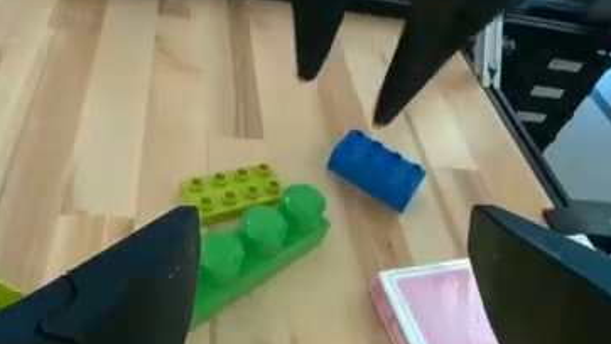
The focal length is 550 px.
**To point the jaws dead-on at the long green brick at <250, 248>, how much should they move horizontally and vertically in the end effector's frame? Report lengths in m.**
Left by 0.03 meters, then down by 0.11 meters.

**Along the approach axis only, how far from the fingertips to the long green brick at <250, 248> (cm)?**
17 centimeters.

